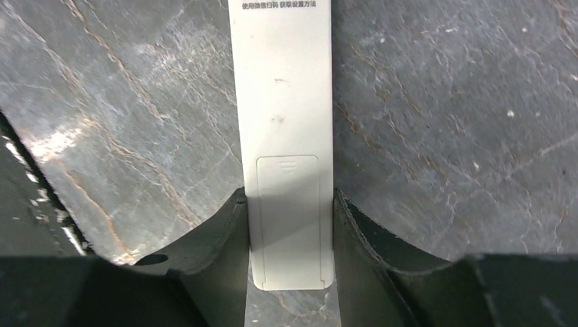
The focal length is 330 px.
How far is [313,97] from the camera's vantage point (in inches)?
4.73

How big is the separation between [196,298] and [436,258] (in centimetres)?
5.2

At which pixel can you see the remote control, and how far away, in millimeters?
(283, 110), 123 millimeters

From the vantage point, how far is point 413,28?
13.6cm

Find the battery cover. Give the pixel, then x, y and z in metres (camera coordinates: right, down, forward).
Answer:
(288, 203), at (0.000, 0.016, 0.134)

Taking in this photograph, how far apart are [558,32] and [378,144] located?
8.3 centimetres

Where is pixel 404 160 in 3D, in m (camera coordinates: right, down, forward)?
(0.053, -0.001, 0.150)

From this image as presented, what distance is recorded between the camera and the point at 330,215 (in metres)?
0.135

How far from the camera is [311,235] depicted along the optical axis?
13.8cm

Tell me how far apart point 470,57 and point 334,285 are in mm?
124

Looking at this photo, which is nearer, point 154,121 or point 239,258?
point 239,258

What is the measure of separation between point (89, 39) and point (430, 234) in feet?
0.607

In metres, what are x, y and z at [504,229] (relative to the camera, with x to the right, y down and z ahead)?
(0.101, 0.031, 0.153)

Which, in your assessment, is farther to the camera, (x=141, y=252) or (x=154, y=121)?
(x=141, y=252)

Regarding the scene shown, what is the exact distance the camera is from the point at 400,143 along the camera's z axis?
149 mm

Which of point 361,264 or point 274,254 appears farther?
point 274,254

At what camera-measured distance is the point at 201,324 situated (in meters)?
0.064

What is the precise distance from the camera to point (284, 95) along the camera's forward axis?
0.121 meters

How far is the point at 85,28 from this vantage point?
0.153 meters
